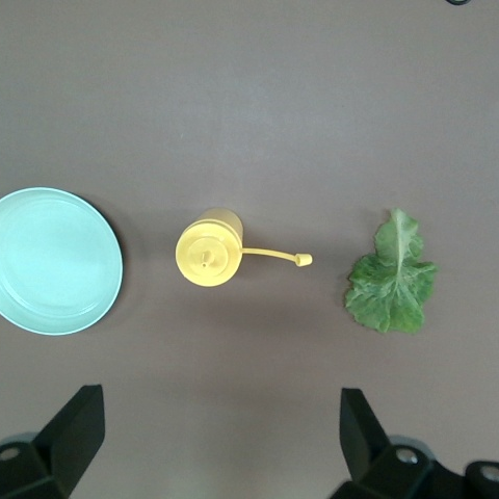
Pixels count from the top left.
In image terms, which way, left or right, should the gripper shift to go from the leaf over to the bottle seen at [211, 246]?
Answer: Left.
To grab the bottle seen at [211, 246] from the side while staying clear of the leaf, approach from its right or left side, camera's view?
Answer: Left.
